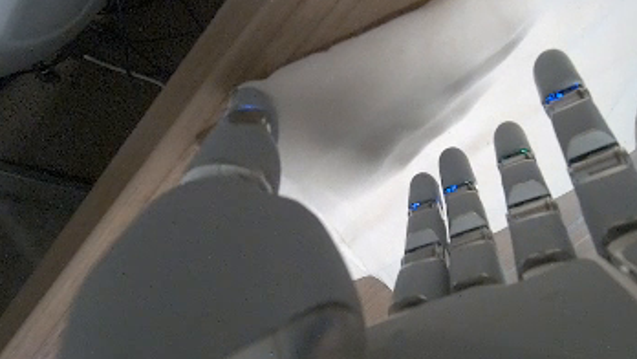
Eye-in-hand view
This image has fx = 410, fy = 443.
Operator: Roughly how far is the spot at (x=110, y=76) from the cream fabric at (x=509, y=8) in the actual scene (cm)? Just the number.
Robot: 112.5
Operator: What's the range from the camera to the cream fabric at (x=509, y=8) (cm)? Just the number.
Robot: 15.6
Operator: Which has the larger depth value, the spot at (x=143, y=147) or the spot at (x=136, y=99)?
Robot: spot at (x=136, y=99)
